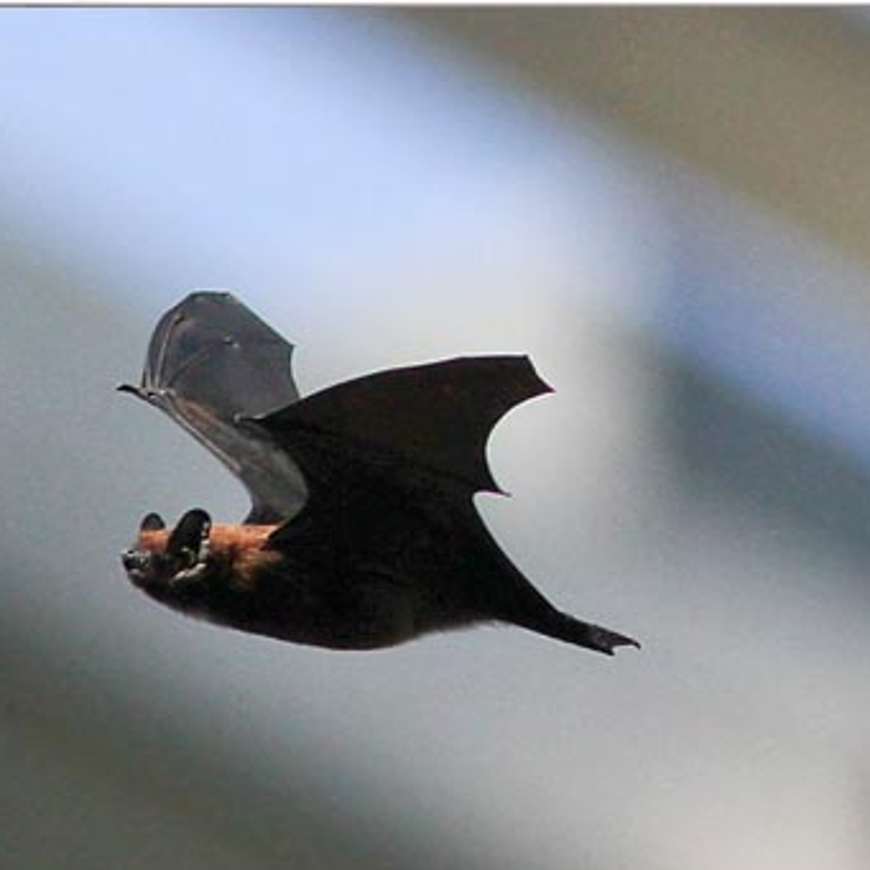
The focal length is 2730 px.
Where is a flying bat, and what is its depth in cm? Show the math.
Location: (335, 493)
Edges: (126, 391), (636, 646)
Span in pixels = √((636 − 126)² + (646 − 391)²) = 570 px
True span ≈ 13.0 cm
Depth = focal length × true span / span in pixels = 2730 × 13.0 / 570 = 62.3 cm
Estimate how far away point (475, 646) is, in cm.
62.6
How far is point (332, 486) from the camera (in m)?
0.619
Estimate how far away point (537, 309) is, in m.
0.633
